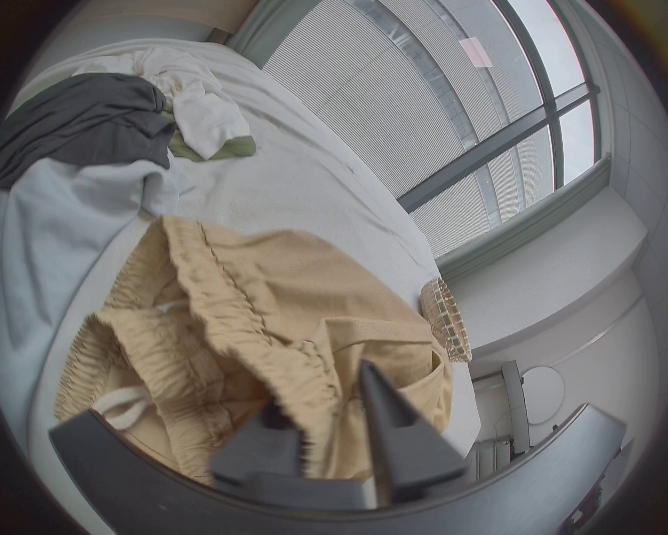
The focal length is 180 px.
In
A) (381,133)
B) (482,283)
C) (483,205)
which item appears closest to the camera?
(381,133)

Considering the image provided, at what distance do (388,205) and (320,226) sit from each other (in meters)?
0.648

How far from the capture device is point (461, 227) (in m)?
1.401

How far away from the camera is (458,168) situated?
1033mm

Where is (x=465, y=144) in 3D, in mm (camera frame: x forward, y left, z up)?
(965, -966, 901)

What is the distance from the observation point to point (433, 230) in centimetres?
145.0

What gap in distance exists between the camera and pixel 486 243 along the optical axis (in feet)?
4.372

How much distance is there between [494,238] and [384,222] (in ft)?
4.825

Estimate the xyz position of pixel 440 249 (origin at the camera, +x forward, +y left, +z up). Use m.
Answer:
(1.607, -1.055, 0.178)

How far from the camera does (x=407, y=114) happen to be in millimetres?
876

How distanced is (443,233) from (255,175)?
5.485ft

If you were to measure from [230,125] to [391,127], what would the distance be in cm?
115.3

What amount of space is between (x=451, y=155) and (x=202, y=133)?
1.519 meters

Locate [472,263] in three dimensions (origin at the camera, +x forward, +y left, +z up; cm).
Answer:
(151.2, -138.3, 4.1)

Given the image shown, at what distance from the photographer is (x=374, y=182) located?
912 millimetres

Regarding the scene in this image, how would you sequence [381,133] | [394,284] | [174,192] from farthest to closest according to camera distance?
1. [381,133]
2. [394,284]
3. [174,192]

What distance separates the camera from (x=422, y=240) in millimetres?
1221

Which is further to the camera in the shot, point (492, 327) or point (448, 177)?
point (492, 327)

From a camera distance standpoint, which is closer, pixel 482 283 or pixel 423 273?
pixel 423 273

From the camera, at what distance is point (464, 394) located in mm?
508

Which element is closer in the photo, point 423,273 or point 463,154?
point 423,273

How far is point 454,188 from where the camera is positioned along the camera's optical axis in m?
1.137

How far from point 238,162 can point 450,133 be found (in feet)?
4.646
